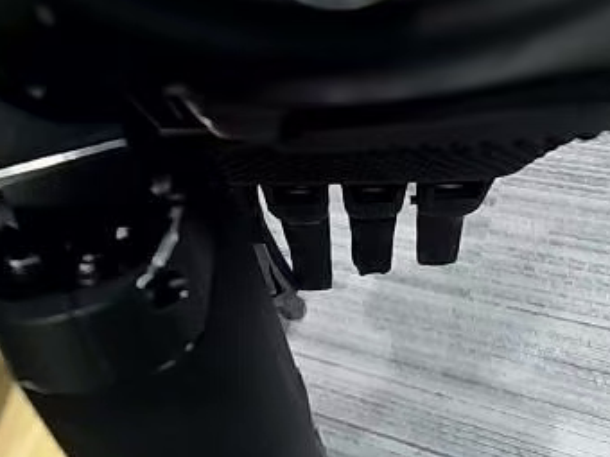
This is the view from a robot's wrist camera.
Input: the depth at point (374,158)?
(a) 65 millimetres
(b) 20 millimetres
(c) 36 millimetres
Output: (a)
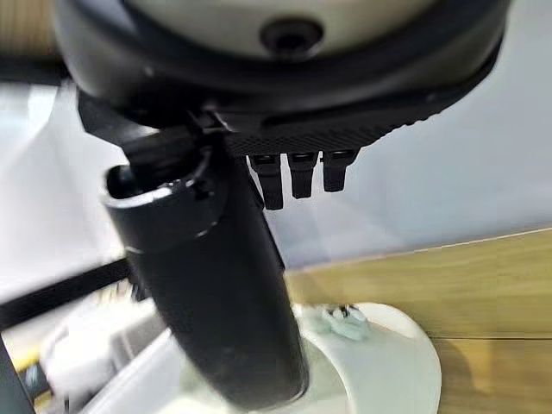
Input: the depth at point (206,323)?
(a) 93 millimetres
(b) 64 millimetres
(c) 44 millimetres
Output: (b)
